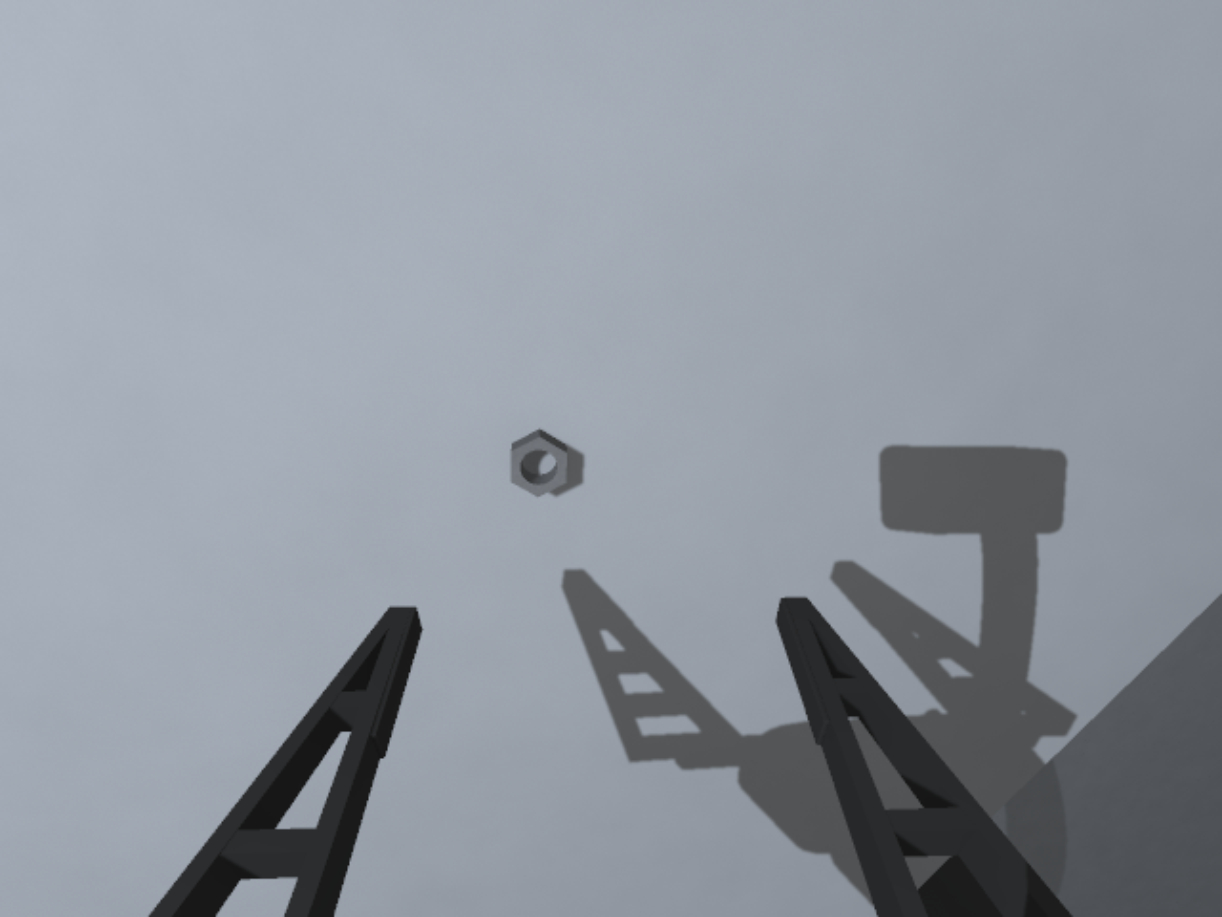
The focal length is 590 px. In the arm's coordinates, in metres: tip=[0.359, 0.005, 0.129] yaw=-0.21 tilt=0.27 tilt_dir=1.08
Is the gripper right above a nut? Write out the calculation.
Nut: pixel (539, 480)
Spot straight below the gripper: (583, 500)
Offset right in the picture ≈ -0.013 m
Offset up in the picture ≈ 0.009 m
Picture right, in the arm's axes = (cos(yaw), sin(yaw)) = (cos(-0.21), sin(-0.21)) = (0.978, -0.208)
Picture up, in the arm's axes = (-sin(yaw), cos(yaw)) = (0.208, 0.978)
Move = offset right × picture right + offset up × picture up = -0.013 × (0.978, -0.208) + 0.009 × (0.208, 0.978) = (-0.011, 0.012) m
Goal = tip + move = (0.359, 0.005) + (-0.011, 0.012) = (0.348, 0.017) m
Length of the move = √((-0.011)² + 0.012²) = 0.016 m
Lined up (within 0.02 m)? 0.016 < 0.02, so yes
